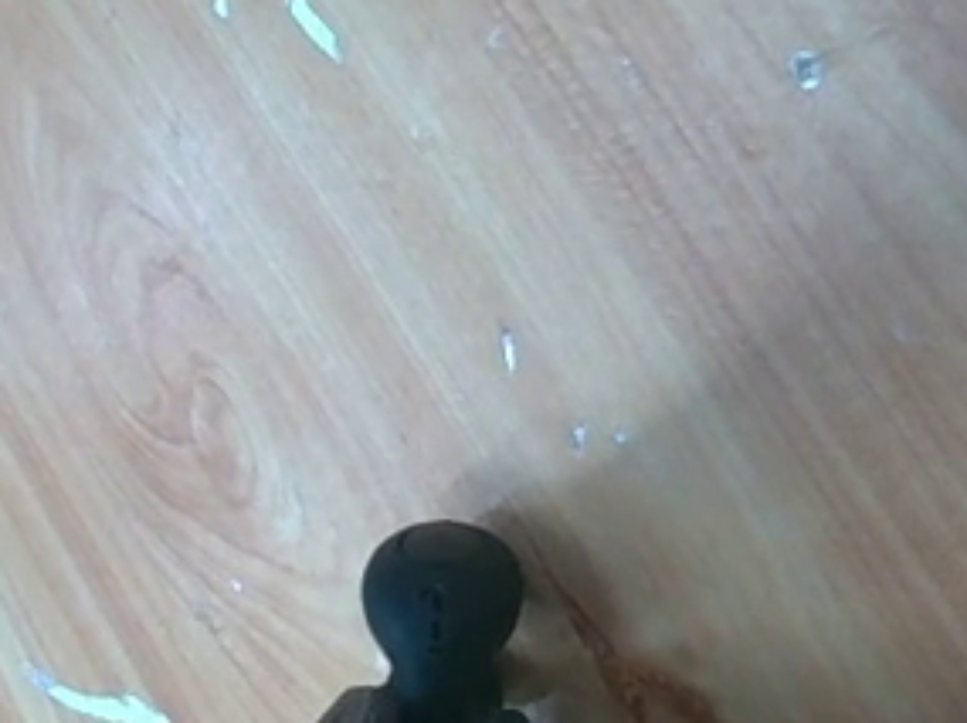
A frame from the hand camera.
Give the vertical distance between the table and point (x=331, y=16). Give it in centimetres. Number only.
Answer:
0.0
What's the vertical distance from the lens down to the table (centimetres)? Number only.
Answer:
10.8
